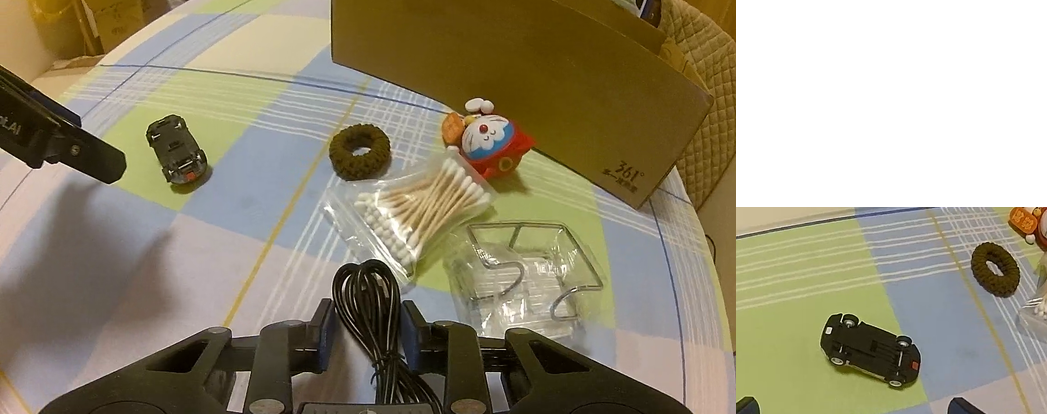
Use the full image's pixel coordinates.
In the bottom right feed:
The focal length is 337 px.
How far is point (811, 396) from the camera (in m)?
0.212
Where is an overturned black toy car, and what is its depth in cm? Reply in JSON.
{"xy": [870, 355], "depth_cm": 20.7}
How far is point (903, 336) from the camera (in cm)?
21.8
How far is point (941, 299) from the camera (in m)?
0.255
